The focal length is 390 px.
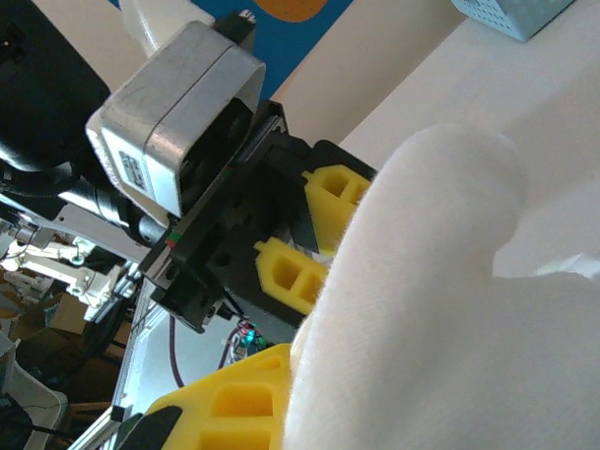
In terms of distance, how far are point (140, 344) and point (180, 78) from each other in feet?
3.034

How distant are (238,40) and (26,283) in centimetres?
373.2

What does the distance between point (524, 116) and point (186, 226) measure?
0.391 metres

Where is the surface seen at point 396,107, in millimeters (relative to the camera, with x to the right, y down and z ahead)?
(150, -182, 598)

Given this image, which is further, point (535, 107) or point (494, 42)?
point (494, 42)

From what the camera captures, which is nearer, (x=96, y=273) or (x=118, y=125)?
(x=118, y=125)

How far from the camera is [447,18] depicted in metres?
0.647

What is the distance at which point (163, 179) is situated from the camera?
0.110m

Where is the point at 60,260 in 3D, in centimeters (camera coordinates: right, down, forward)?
(-75.9, 11.3, 122.3)

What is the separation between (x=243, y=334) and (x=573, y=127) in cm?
46.1

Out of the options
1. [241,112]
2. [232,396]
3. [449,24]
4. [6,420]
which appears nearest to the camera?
[232,396]

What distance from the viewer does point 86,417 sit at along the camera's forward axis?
2402mm

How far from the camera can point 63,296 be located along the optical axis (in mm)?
2664

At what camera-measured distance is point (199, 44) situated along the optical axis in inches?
4.07

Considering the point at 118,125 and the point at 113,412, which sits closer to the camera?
the point at 118,125

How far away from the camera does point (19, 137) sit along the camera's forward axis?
0.152m

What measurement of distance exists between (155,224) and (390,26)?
61.1cm

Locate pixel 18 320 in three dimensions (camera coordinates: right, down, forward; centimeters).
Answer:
(-203.7, 69.1, 278.6)

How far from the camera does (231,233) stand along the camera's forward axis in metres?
0.146

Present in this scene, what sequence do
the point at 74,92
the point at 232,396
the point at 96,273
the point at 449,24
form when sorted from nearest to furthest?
the point at 232,396 → the point at 74,92 → the point at 449,24 → the point at 96,273

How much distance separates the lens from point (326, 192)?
154 millimetres

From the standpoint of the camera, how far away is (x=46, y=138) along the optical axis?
0.520 feet

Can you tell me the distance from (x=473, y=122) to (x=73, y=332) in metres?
2.895
